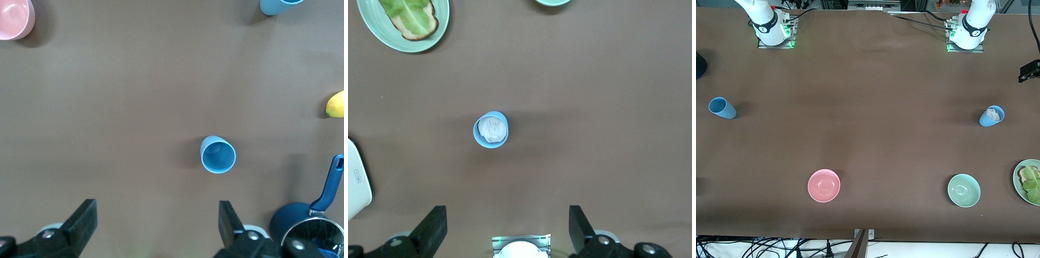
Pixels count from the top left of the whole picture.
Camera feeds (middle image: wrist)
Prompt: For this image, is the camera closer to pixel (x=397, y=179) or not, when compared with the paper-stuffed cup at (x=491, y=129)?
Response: No.

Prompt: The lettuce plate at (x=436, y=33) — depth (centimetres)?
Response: Around 48.9 cm.

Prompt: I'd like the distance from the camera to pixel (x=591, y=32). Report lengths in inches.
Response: Around 19.9 in.

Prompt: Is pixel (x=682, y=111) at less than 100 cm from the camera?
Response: Yes.

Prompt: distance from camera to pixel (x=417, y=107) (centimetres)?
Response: Around 55.1 cm.

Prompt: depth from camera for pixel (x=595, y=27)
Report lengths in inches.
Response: Around 19.8 in.

